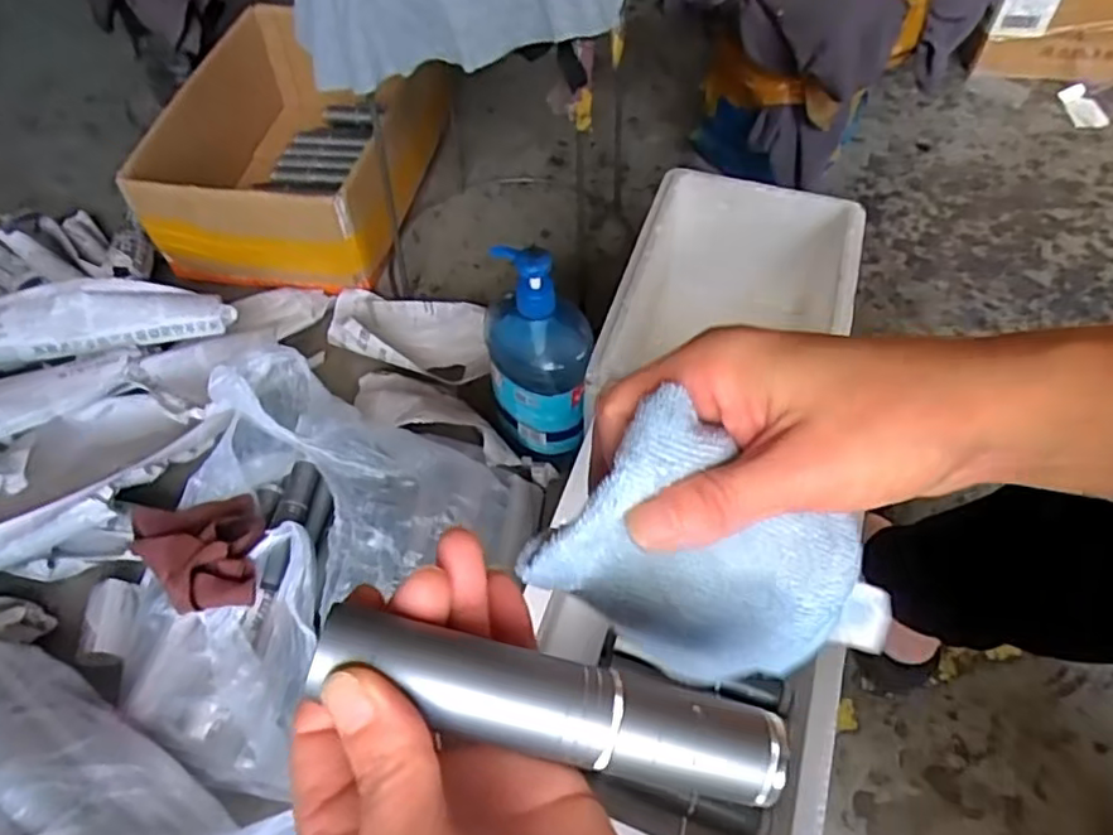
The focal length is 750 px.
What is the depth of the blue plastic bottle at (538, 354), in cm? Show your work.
Opposite edges: (542, 248), (534, 458)
Actual size: about 19.9 cm
Size in pixels = sqrt((542 - 534)^2 + (458 - 248)^2) = 210 px
Depth = focal length * actual size / size in pixels = 750 * 19.9 / 210 = 71.1 cm
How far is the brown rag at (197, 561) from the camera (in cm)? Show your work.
Opposite edges: (132, 528), (264, 528)
Actual size: about 11.7 cm
Size in pixels = 264 - 132 = 132 px
Depth = focal length * actual size / size in pixels = 750 * 11.7 / 132 = 66.5 cm
